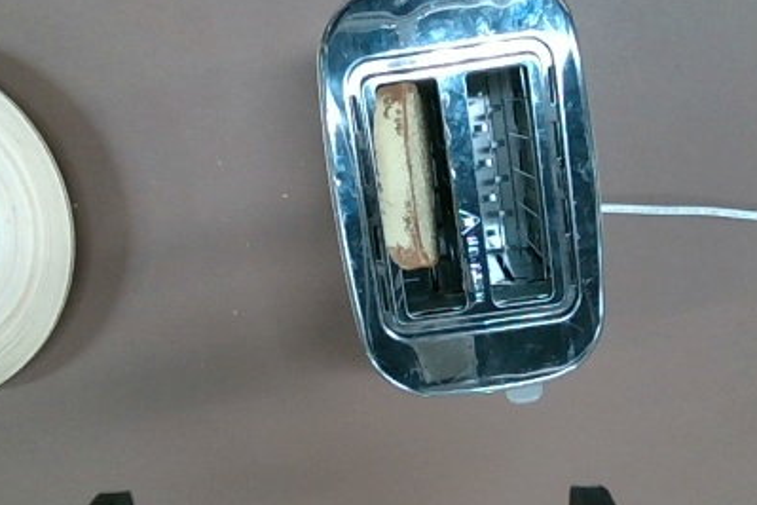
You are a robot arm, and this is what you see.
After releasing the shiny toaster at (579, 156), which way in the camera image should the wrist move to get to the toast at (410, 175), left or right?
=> Left
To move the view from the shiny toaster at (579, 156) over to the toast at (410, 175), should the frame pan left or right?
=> Left
